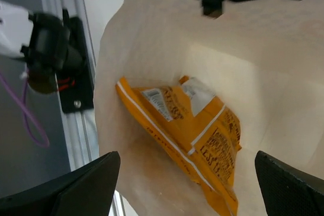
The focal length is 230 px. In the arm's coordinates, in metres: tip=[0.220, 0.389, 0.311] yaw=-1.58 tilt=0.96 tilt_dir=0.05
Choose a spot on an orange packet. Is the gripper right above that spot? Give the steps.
Orange packet: pixel (198, 132)
Going straight down, the gripper lands at: (193, 145)
Error right in the picture ≈ 0.004 m
Error up in the picture ≈ 0.015 m
Picture right, in the arm's axes = (cos(yaw), sin(yaw)) = (cos(-1.58), sin(-1.58)) = (-0.009, -1.000)
Picture up, in the arm's axes = (-sin(yaw), cos(yaw)) = (1.000, -0.009)
Move = error right × picture right + error up × picture up = 0.004 × (-0.009, -1.000) + 0.015 × (1.000, -0.009) = (0.015, -0.004) m
Target = tip + move = (0.220, 0.389) + (0.015, -0.004) = (0.235, 0.385) m
Distance to move = √(0.015² + (-0.004)²) = 0.016 m
Lined up (within 0.02 m)? 0.016 < 0.02, so yes
